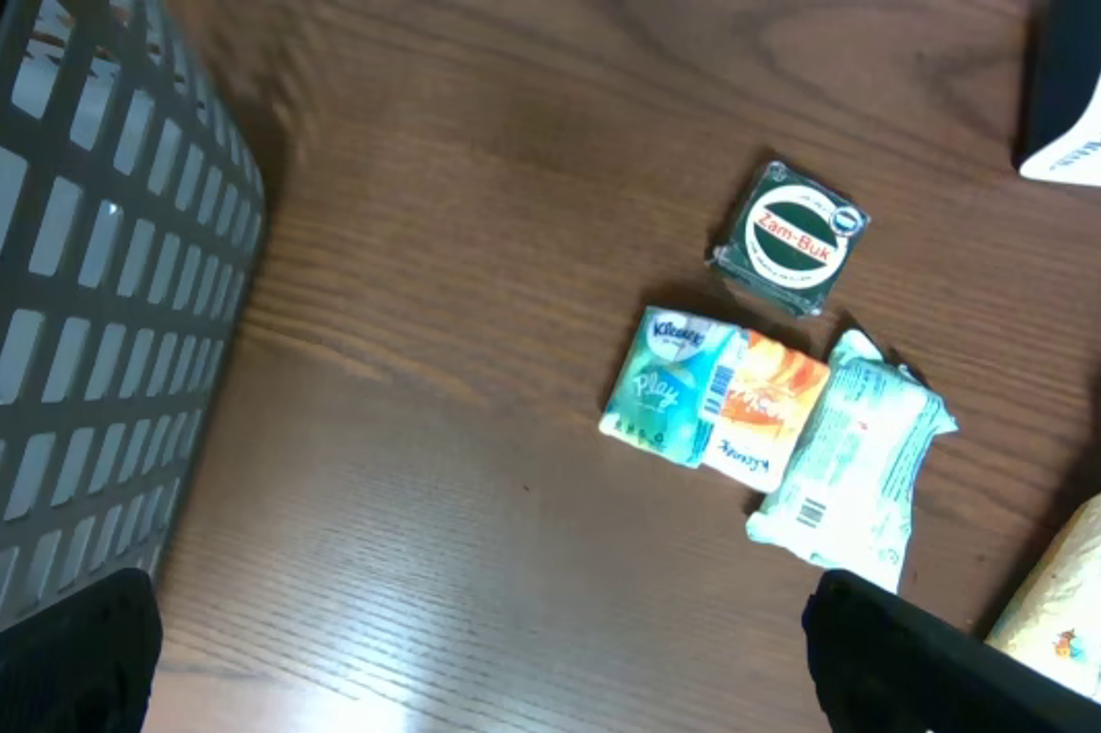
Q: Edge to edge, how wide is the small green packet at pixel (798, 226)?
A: around 63 mm
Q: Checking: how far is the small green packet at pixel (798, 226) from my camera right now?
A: around 358 mm
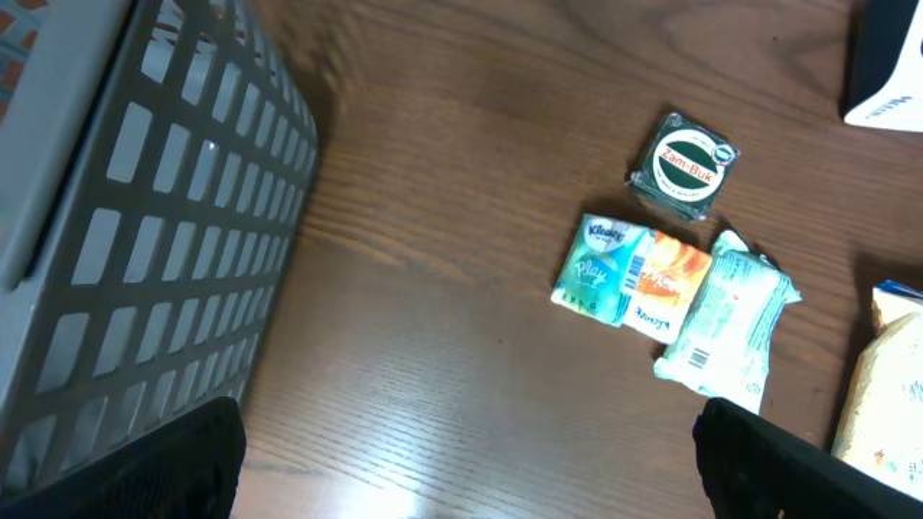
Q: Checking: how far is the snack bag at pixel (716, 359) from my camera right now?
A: around 347 mm
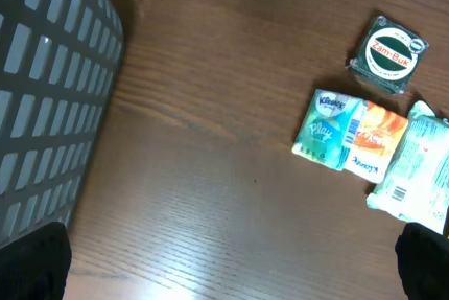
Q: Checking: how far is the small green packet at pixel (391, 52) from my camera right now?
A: around 358 mm
